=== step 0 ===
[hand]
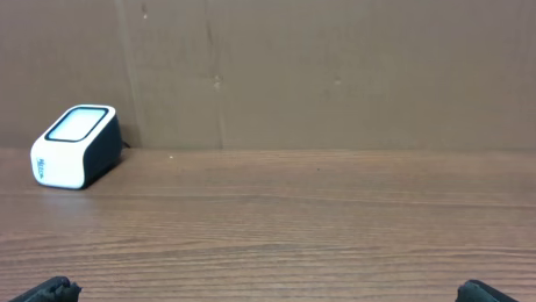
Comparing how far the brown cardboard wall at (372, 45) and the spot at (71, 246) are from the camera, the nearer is the spot at (71, 246).
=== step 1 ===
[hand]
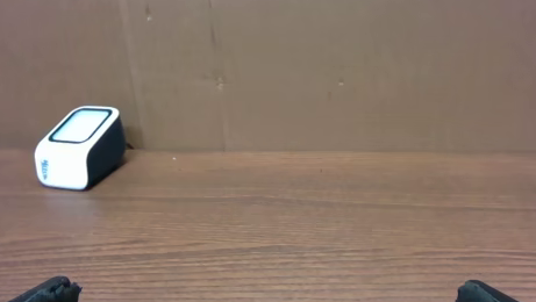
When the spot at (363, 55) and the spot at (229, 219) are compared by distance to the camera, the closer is the spot at (229, 219).
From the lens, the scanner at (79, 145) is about 53.5cm away.
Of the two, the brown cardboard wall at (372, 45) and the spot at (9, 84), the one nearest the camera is the brown cardboard wall at (372, 45).
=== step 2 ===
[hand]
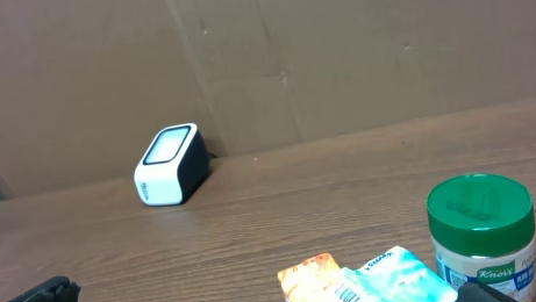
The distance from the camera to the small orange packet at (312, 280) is 29.6cm.
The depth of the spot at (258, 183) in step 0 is 53.6cm.
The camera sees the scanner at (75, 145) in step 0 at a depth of 53.1cm.
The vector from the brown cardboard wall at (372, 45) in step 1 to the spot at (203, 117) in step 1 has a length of 29.3cm.
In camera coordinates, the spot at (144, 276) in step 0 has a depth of 37.0cm.
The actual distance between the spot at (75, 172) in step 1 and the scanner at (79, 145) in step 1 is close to 3.8cm.
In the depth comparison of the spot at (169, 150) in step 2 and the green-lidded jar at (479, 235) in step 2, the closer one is the green-lidded jar at (479, 235) in step 2.
